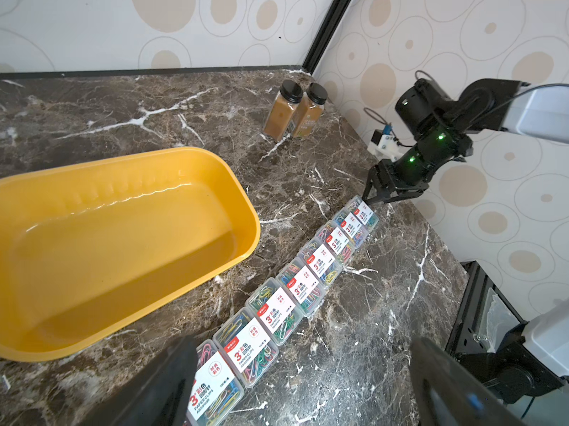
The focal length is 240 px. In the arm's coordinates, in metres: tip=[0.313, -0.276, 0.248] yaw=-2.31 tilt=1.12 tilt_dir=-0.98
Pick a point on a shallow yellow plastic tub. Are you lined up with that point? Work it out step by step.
Shallow yellow plastic tub: pixel (89, 241)
Spot straight below the gripper: (210, 371)
Error right in the picture ≈ -0.155 m
Error up in the picture ≈ 0.116 m
Picture right, in the arm's axes = (cos(yaw), sin(yaw)) = (cos(-2.31), sin(-2.31)) = (-0.674, -0.739)
Picture up, in the arm's axes = (-sin(yaw), cos(yaw)) = (0.739, -0.674)
Move = error right × picture right + error up × picture up = -0.155 × (-0.674, -0.739) + 0.116 × (0.739, -0.674) = (0.190, 0.036) m
Goal = tip + move = (0.313, -0.276) + (0.190, 0.036) = (0.503, -0.240) m
Distance to move = √(0.190² + 0.036²) = 0.193 m
Lined up (within 0.02 m)? 0.193 ≥ 0.02, so no
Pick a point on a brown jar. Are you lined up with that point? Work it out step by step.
Brown jar: pixel (288, 96)
Spot straight below the gripper: (210, 371)
Error right in the picture ≈ 0.042 m
Error up in the picture ≈ 0.387 m
Picture right, in the arm's axes = (cos(yaw), sin(yaw)) = (cos(-2.31), sin(-2.31)) = (-0.674, -0.739)
Picture up, in the arm's axes = (-sin(yaw), cos(yaw)) = (0.739, -0.674)
Move = error right × picture right + error up × picture up = 0.042 × (-0.674, -0.739) + 0.387 × (0.739, -0.674) = (0.258, -0.292) m
Goal = tip + move = (0.313, -0.276) + (0.258, -0.292) = (0.571, -0.568) m
Distance to move = √(0.258² + (-0.292)²) = 0.390 m
Lined up (within 0.02 m)? 0.390 ≥ 0.02, so no
